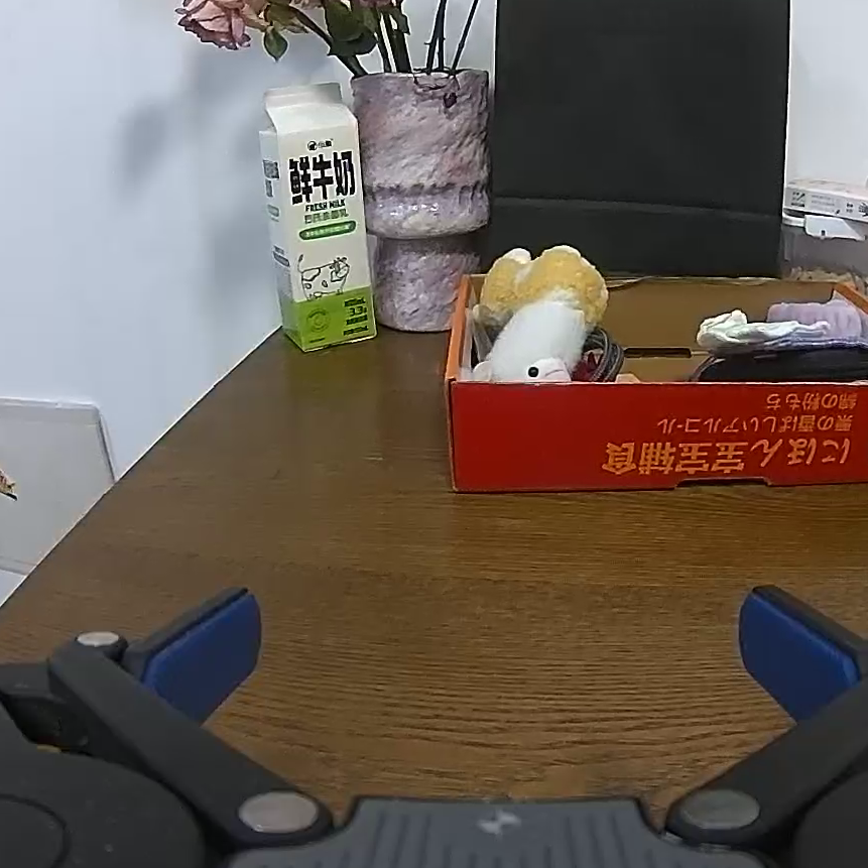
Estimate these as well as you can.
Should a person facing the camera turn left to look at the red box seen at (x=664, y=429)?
Yes.
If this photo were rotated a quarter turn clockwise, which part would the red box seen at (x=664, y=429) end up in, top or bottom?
Bottom.
